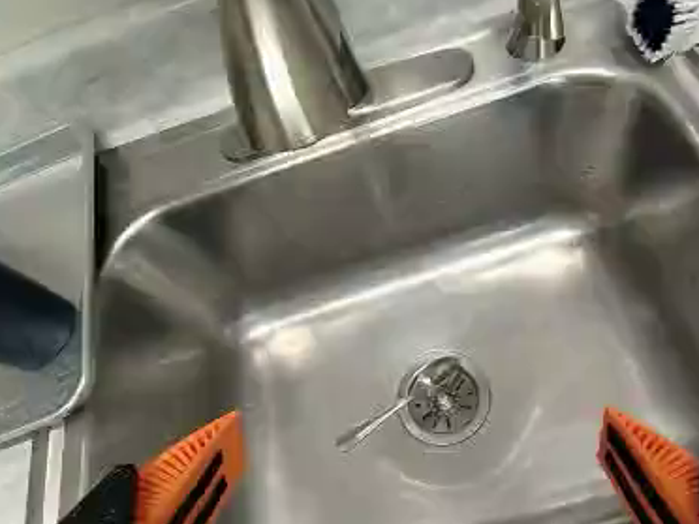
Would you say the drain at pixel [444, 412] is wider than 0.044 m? yes
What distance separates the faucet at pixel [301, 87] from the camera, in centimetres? about 19.0 cm
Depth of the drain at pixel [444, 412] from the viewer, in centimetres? about 53.1 cm
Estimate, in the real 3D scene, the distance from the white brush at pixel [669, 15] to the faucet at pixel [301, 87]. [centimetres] about 34.1 cm
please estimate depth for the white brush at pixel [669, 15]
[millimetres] about 362 mm
